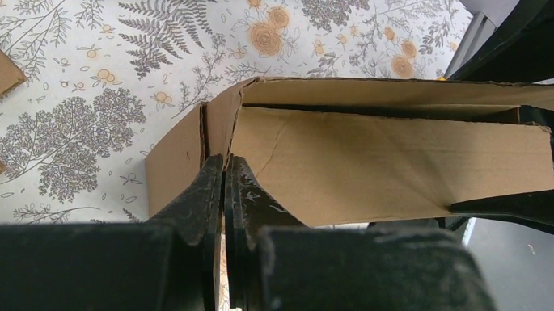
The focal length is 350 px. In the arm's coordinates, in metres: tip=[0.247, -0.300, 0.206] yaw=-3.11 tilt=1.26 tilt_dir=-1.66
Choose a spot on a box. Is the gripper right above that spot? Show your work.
Box: at (374, 166)
Where the gripper would land: (155, 211)
Gap right in the picture ≈ 0.089 m
Gap up in the picture ≈ 0.010 m
Picture right, in the arm's axes = (cos(yaw), sin(yaw)) = (cos(-3.11), sin(-3.11)) = (-1.000, -0.032)
Picture up, in the arm's axes = (-sin(yaw), cos(yaw)) = (0.032, -1.000)
Move = gap right × picture right + gap up × picture up = 0.089 × (-1.000, -0.032) + 0.010 × (0.032, -1.000) = (-0.089, -0.013) m
New position = tip + move = (0.247, -0.300) + (-0.089, -0.013) = (0.158, -0.313) m
Distance to move = √((-0.089)² + (-0.013)²) = 0.090 m
Lined up (within 0.02 m)? 0.090 ≥ 0.02, so no
